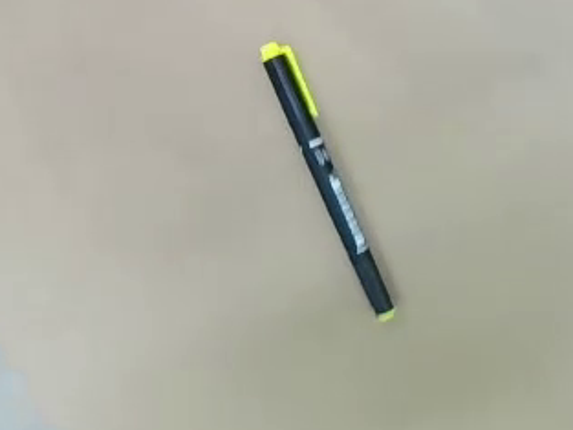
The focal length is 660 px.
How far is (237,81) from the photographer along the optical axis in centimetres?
30.4

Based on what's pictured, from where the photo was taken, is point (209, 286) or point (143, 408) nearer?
point (209, 286)

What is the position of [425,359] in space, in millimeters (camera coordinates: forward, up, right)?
(304, -68, 66)

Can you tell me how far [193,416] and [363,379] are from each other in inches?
3.85

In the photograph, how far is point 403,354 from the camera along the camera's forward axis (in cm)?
30.7

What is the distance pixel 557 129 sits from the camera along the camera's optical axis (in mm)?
269

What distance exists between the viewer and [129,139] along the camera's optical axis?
32.4cm

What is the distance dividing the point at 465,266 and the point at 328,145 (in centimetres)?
8.3

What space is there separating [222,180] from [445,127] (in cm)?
10.7

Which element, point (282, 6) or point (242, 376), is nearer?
point (282, 6)

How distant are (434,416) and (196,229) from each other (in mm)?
149

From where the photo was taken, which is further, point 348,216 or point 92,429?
point 92,429

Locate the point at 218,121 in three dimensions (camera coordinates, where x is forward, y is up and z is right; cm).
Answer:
(30.9, 4.4, -3.2)

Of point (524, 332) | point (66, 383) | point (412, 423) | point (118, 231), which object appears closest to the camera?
point (524, 332)

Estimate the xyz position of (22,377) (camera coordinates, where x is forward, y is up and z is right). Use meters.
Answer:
(0.374, -0.094, -0.162)

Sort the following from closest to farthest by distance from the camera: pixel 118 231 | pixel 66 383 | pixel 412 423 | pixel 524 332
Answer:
pixel 524 332 < pixel 412 423 < pixel 118 231 < pixel 66 383

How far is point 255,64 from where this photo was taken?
300 millimetres

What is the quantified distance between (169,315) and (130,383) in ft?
0.164

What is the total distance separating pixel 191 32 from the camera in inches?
12.01

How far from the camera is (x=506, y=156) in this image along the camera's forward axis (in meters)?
0.277

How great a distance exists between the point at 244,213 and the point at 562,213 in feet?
0.482

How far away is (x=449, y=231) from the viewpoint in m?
0.290

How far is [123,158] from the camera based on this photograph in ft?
1.071
